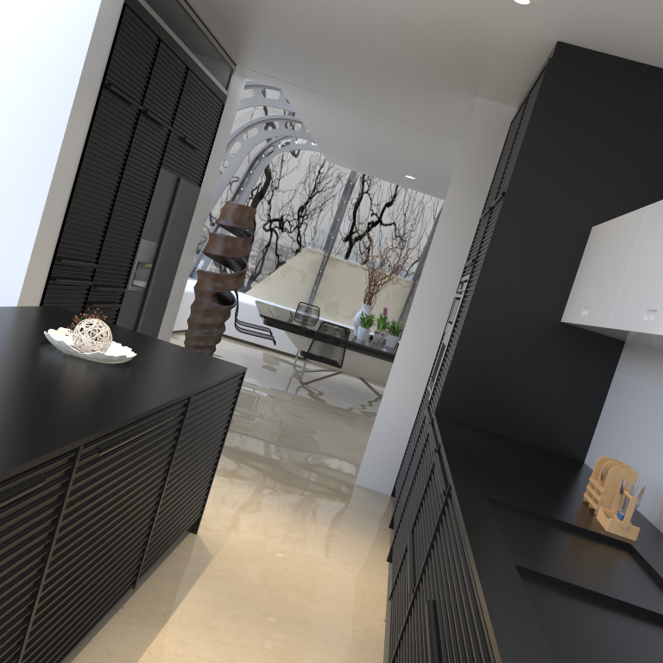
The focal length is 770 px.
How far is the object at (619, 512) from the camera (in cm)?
259.0
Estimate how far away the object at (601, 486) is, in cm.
283.2
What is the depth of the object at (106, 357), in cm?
283.2
